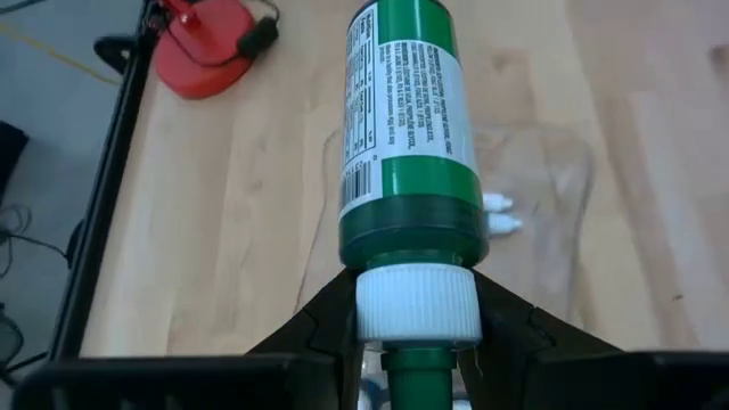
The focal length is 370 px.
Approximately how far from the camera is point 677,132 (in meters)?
0.29

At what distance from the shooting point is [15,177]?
186.1cm

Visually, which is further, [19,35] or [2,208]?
[19,35]

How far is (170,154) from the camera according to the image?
0.45 meters

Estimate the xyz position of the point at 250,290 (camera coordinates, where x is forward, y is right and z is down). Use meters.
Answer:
(0.355, -0.113, 0.079)

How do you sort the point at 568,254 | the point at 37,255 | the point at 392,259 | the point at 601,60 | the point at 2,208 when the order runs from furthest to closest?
the point at 2,208 > the point at 37,255 > the point at 601,60 > the point at 568,254 > the point at 392,259

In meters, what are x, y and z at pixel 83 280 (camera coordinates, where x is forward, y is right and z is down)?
(0.402, -0.313, 0.079)

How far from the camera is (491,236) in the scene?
30.9 centimetres

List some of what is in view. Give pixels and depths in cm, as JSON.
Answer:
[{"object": "green bottle", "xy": [410, 136], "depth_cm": 8.6}]

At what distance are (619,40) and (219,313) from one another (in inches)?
17.86

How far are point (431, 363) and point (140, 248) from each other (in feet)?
1.41

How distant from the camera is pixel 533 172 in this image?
0.32 metres

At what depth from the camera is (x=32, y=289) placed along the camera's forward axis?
5.173ft

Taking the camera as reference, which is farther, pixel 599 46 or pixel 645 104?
pixel 599 46

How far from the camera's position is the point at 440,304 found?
7.4cm

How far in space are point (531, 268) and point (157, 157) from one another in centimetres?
43.2

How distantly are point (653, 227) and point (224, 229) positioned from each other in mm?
383

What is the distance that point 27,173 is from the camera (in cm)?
184.2
